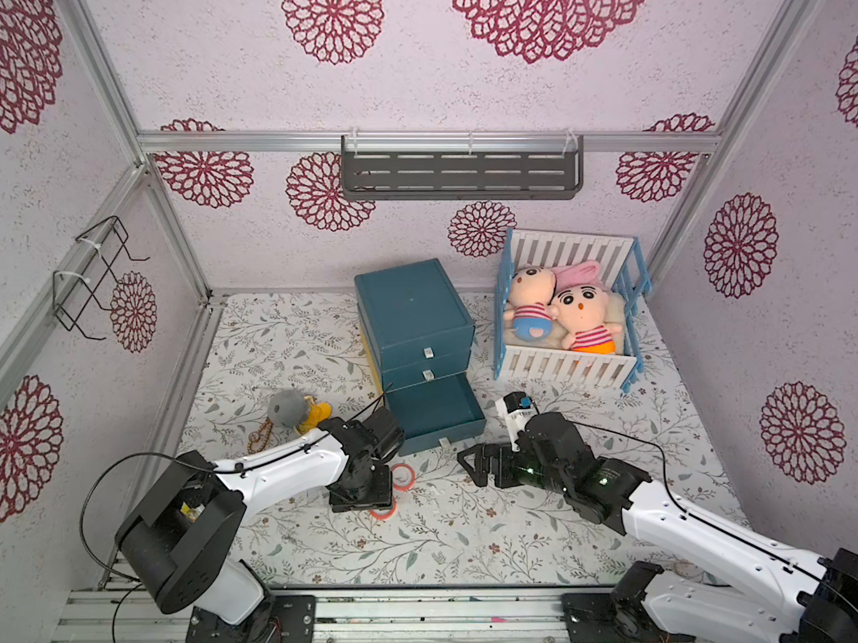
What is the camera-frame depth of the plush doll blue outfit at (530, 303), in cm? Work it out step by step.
Opposite edges: (526, 340), (534, 266)
Actual size ≈ 17.1 cm
Apparent size = √((534 − 526)² + (340 − 266)²) = 74 px
Focal length ≈ 460 px
Distance from the camera = focal length × actual size / apparent size = 460 × 17.1 / 74 = 106.3 cm
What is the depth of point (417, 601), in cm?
78.6
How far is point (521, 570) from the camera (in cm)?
80.7
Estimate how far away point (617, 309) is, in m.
1.054
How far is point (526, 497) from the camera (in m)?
0.893
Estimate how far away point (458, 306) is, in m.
0.907
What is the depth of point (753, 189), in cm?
90.5
